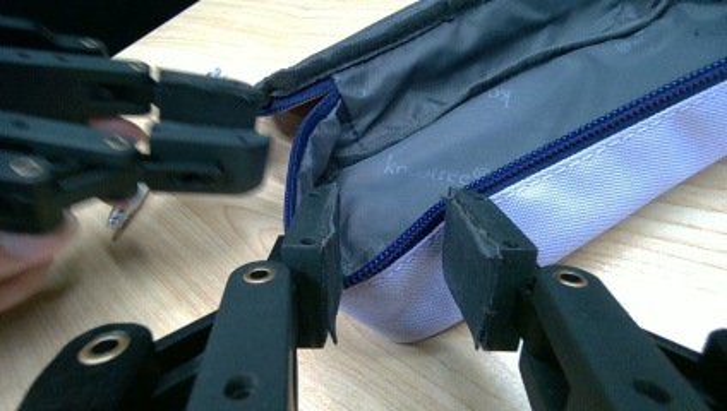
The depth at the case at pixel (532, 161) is 4 inches.
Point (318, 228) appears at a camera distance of 3 inches.
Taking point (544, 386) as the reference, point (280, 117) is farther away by 6 inches.
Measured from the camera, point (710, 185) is 5 inches away.
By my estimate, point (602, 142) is 4 inches from the camera.
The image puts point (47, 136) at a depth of 4 inches.
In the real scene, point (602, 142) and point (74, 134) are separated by 6 inches, point to point.
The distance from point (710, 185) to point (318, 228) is 5 inches.
